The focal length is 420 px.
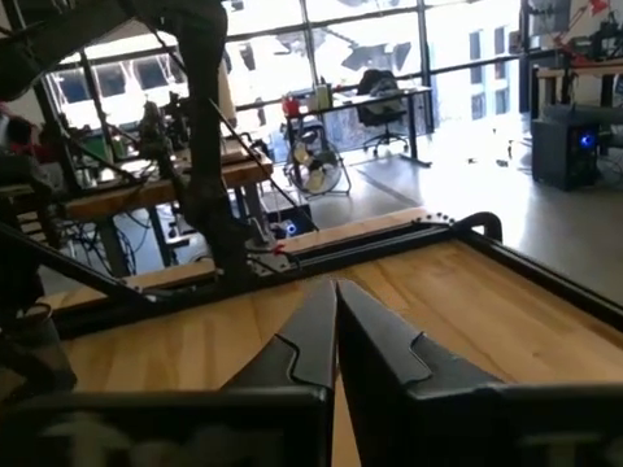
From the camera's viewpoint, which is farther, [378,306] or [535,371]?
[535,371]

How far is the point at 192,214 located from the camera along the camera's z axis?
59.1cm

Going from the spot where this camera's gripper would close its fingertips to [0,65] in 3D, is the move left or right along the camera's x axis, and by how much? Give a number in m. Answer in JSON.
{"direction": "left", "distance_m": 0.342}

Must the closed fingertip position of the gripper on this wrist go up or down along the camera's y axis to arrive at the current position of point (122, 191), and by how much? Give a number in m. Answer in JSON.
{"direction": "up", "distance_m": 0.178}

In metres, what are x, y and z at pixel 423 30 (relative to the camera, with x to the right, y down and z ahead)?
(1.183, -2.143, 4.460)

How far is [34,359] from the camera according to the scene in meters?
0.45

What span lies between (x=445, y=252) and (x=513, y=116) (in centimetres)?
452.8

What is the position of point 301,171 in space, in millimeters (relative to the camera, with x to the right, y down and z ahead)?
(-94, -580, 3985)

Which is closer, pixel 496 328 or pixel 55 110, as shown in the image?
pixel 496 328

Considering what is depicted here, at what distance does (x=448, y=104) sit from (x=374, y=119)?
2.770ft

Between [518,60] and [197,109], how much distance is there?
4.61m

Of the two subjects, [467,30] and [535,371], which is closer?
[535,371]

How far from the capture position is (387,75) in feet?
14.89

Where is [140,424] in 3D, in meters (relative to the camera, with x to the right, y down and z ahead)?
(-0.014, 0.016, 0.034)

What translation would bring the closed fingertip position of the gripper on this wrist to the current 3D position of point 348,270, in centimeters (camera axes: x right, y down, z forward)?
(5.0, 4.0, 55.6)

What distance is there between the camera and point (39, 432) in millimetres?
33

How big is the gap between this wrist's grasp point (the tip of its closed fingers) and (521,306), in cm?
46.8

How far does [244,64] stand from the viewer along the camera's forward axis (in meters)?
4.40

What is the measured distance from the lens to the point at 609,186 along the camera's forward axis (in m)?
3.09

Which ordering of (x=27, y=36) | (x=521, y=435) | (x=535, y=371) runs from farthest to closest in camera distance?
(x=27, y=36), (x=535, y=371), (x=521, y=435)

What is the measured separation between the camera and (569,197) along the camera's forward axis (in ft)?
9.83

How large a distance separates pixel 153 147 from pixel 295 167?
2.48 m

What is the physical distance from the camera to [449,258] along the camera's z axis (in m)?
0.65

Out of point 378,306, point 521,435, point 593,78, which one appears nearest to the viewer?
point 521,435

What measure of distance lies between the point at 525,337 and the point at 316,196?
3.54m

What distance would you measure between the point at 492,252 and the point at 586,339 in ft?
0.69

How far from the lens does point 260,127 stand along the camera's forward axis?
4.50 metres
